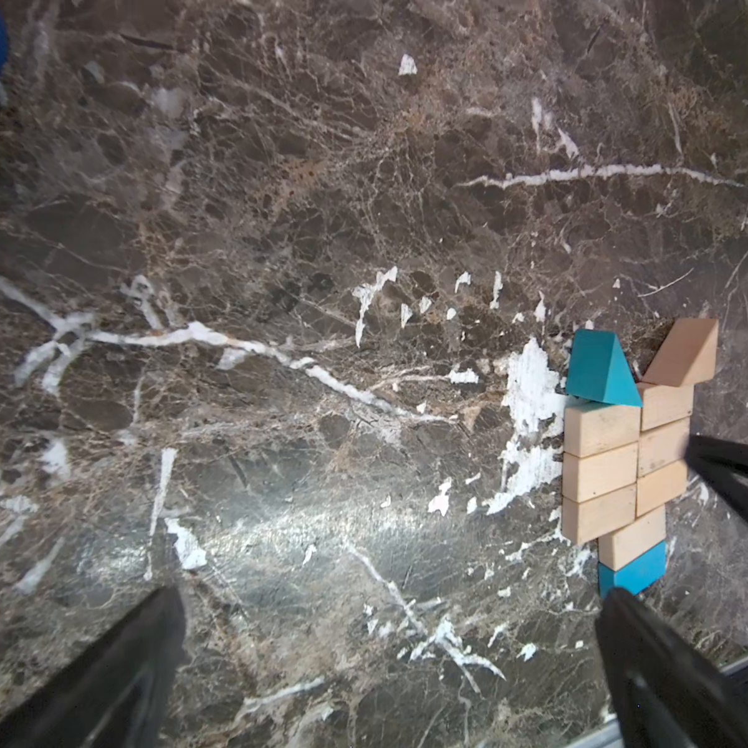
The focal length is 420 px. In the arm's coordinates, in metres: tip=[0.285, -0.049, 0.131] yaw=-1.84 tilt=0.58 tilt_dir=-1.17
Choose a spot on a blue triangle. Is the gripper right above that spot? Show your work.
Blue triangle: at (600, 380)
Where the gripper would land: (275, 458)
Gap right in the picture ≈ 0.198 m
Gap up in the picture ≈ 0.024 m
Picture right, in the arm's axes = (cos(yaw), sin(yaw)) = (cos(-1.84), sin(-1.84)) = (-0.266, -0.964)
Picture up, in the arm's axes = (-sin(yaw), cos(yaw)) = (0.964, -0.266)
Move = gap right × picture right + gap up × picture up = 0.198 × (-0.266, -0.964) + 0.024 × (0.964, -0.266) = (-0.030, -0.197) m
New position = tip + move = (0.285, -0.049) + (-0.030, -0.197) = (0.255, -0.246) m
Length of the move = √((-0.030)² + (-0.197)²) = 0.199 m
Lined up (within 0.02 m)? 0.199 ≥ 0.02, so no
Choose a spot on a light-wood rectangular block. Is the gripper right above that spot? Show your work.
Light-wood rectangular block: at (621, 546)
Where the gripper would land: (275, 458)
Gap right in the picture ≈ 0.243 m
Gap up in the picture ≈ -0.096 m
Picture right, in the arm's axes = (cos(yaw), sin(yaw)) = (cos(-1.84), sin(-1.84)) = (-0.266, -0.964)
Picture up, in the arm's axes = (-sin(yaw), cos(yaw)) = (0.964, -0.266)
Move = gap right × picture right + gap up × picture up = 0.243 × (-0.266, -0.964) + (-0.096) × (0.964, -0.266) = (-0.157, -0.209) m
New position = tip + move = (0.285, -0.049) + (-0.157, -0.209) = (0.128, -0.258) m
Length of the move = √((-0.157)² + (-0.209)²) = 0.261 m
Lined up (within 0.02 m)? 0.261 ≥ 0.02, so no
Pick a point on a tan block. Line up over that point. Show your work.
Tan block: at (592, 476)
Where the gripper would land: (275, 458)
Gap right in the picture ≈ 0.206 m
Gap up in the picture ≈ -0.039 m
Picture right, in the arm's axes = (cos(yaw), sin(yaw)) = (cos(-1.84), sin(-1.84)) = (-0.266, -0.964)
Picture up, in the arm's axes = (-sin(yaw), cos(yaw)) = (0.964, -0.266)
Move = gap right × picture right + gap up × picture up = 0.206 × (-0.266, -0.964) + (-0.039) × (0.964, -0.266) = (-0.092, -0.188) m
New position = tip + move = (0.285, -0.049) + (-0.092, -0.188) = (0.193, -0.237) m
Length of the move = √((-0.092)² + (-0.188)²) = 0.209 m
Lined up before moving (within 0.02 m)? 0.209 ≥ 0.02, so no
